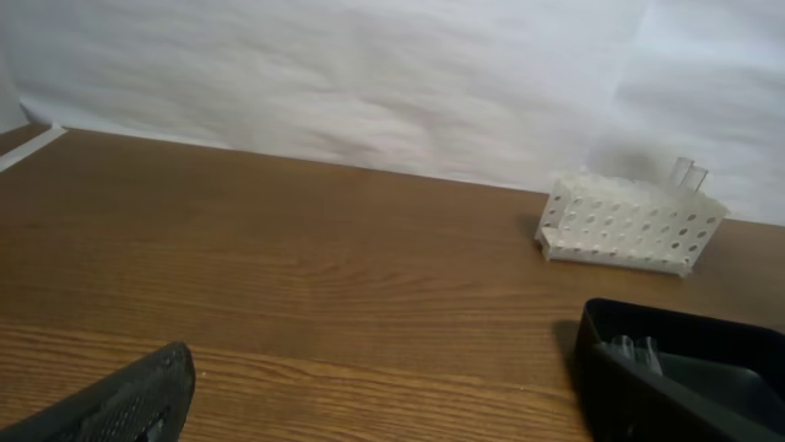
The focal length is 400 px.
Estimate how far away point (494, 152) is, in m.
0.612
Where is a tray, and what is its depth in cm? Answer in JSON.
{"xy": [613, 393], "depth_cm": 8.2}
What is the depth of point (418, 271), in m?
0.422
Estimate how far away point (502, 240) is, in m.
0.499
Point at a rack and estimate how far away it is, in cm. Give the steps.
Location: (626, 224)
Edge pixels: (547, 200), (721, 222)
Span in pixels = √((721 − 547)² + (222 − 200)²) = 175 px
True span ≈ 19.3 cm
Depth = focal length × true span / span in pixels = 400 × 19.3 / 175 = 44.1 cm
